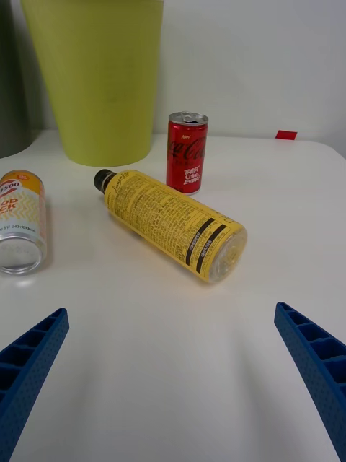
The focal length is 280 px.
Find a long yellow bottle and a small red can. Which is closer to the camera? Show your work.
Long yellow bottle: at (209, 244), depth ≈ 24.7 cm
Small red can: at (187, 137), depth ≈ 35.7 cm
Comparison: 24.7 < 35.7
Closer to the camera: long yellow bottle
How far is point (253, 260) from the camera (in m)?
0.31
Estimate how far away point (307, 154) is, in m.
0.57
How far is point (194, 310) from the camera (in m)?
0.26
